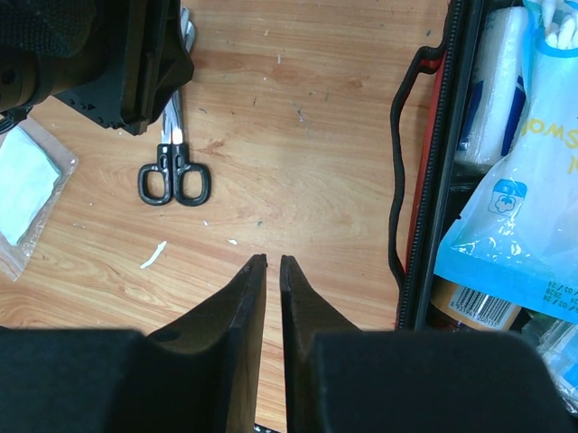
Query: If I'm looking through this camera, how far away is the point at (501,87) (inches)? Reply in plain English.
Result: The depth of the point at (501,87) is 7.7 in.
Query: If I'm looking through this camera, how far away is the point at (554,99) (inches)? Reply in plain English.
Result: The depth of the point at (554,99) is 6.8 in.
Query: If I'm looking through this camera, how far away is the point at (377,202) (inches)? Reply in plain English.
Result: The depth of the point at (377,202) is 10.1 in.
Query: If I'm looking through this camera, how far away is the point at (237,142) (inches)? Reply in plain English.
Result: The depth of the point at (237,142) is 11.1 in.
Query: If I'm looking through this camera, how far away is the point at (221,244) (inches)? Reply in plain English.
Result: The depth of the point at (221,244) is 11.6 in.
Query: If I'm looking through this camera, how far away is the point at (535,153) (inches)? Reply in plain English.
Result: The depth of the point at (535,153) is 6.9 in.
